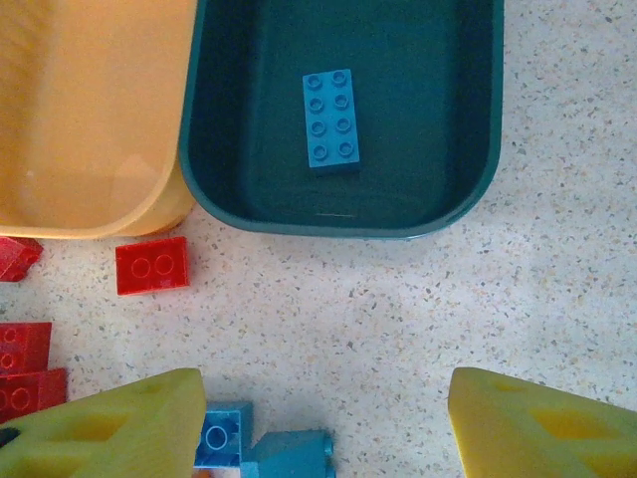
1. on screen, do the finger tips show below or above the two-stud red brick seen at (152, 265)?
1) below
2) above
1
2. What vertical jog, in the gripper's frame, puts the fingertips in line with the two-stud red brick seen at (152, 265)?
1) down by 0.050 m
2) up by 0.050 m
1
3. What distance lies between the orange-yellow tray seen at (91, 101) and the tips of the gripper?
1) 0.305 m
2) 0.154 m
1
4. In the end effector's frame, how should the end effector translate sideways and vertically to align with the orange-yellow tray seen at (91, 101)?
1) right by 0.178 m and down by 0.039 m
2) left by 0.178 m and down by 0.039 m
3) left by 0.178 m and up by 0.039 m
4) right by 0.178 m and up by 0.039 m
3
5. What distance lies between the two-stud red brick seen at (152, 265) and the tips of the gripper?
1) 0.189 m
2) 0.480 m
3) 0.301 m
1
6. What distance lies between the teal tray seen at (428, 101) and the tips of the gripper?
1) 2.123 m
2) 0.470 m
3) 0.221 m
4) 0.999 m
3
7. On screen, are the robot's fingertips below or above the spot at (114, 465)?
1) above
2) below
1
